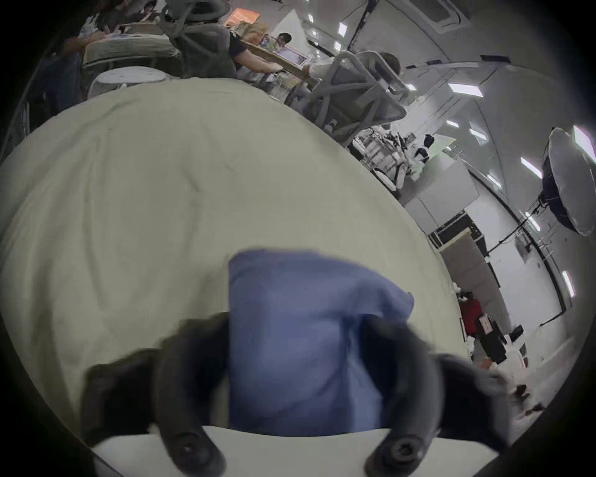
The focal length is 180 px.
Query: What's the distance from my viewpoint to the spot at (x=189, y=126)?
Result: 21.3 cm
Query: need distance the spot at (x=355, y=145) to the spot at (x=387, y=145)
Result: 70.1 cm
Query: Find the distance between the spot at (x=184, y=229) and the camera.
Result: 13.4 cm
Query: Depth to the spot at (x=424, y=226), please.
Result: 312.3 cm
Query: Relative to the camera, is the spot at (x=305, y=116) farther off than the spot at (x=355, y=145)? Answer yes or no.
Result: no
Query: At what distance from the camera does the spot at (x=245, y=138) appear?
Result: 29.2 cm
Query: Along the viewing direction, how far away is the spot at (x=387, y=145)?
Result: 307.0 cm
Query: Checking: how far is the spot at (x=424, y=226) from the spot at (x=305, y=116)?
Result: 343.6 cm
